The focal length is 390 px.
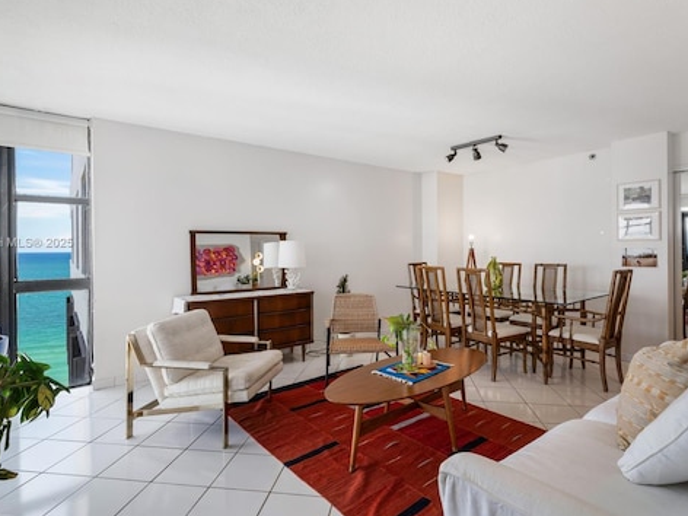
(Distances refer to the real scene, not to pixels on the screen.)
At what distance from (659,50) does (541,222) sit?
329 cm

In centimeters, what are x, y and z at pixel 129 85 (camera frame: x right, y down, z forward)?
(-158, -128, 289)

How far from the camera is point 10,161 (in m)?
3.51

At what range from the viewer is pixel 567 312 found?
469 cm

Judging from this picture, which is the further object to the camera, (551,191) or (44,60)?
(551,191)

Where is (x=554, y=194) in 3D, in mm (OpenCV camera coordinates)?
(2855, -867, 5231)

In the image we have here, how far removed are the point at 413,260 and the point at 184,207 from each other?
3.59 metres

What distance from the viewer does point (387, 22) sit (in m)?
2.04

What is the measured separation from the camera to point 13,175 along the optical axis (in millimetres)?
3535

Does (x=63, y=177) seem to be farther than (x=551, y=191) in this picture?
No

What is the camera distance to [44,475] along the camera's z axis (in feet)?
7.78

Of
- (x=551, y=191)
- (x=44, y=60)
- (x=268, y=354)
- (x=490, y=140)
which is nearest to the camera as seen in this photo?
(x=44, y=60)

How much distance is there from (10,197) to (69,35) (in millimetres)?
2052

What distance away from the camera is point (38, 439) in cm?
281

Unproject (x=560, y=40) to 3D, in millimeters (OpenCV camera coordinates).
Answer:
(1252, -1261, 2196)

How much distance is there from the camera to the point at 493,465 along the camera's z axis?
125 centimetres

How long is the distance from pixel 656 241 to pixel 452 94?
3050 millimetres

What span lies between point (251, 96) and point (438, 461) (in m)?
2.90

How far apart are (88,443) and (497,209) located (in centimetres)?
551

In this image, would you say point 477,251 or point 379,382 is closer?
point 379,382

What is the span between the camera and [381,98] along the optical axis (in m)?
3.11

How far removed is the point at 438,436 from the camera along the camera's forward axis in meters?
2.74

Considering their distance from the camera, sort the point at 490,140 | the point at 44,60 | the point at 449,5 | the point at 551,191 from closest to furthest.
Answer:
the point at 449,5
the point at 44,60
the point at 490,140
the point at 551,191
